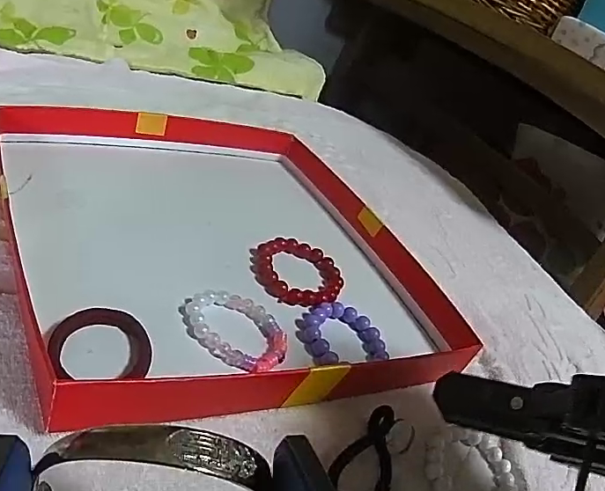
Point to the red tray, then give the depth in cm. (174, 402), 20.6 cm
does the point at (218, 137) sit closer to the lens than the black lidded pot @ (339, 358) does not visible
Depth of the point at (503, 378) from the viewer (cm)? 37.2 cm
